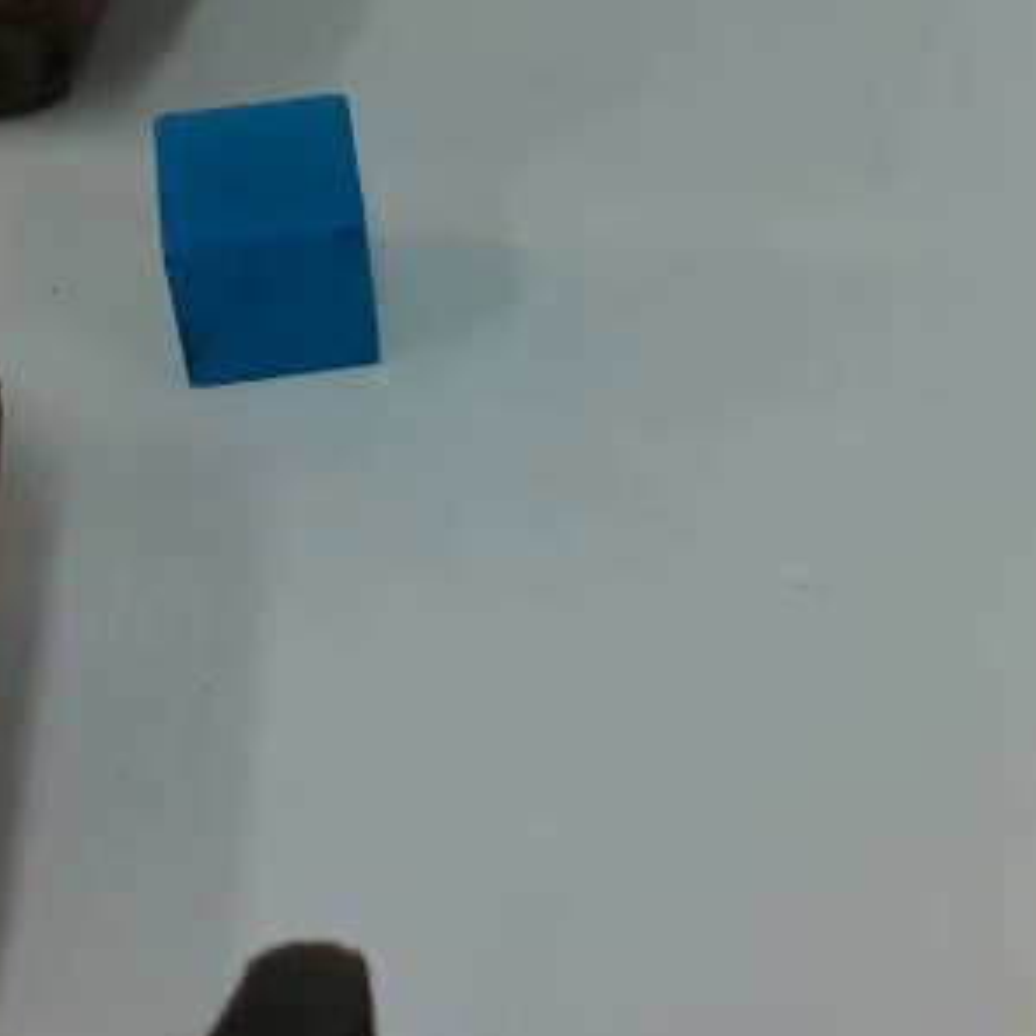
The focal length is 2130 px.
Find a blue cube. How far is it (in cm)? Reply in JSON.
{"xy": [271, 239], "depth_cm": 50.0}
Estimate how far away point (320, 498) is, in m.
0.510
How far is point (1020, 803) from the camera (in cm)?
44.7
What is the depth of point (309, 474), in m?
0.515
